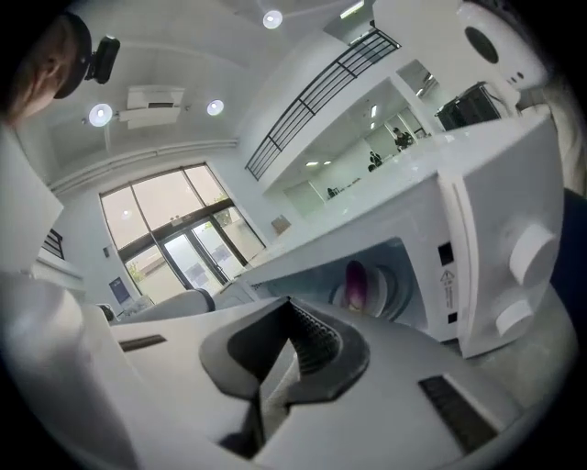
the spot at pixel (308, 343) camera range ... 0.08 m
depth of the white plate at (377, 286) ... 0.26 m
closer to camera (the spot at pixel (253, 236) vs the spot at pixel (206, 207)) ... the spot at pixel (206, 207)
Distance (the spot at pixel (308, 343), the white plate at (377, 286)) ... 0.25 m
d(the spot at pixel (223, 306), the spot at pixel (206, 207)) ... 4.35 m
lens-to-spot at pixel (271, 329) distance ... 0.08 m
d_depth(the spot at pixel (179, 194), the spot at pixel (223, 306)) ... 3.09 m
depth of the spot at pixel (234, 193) ... 4.18 m
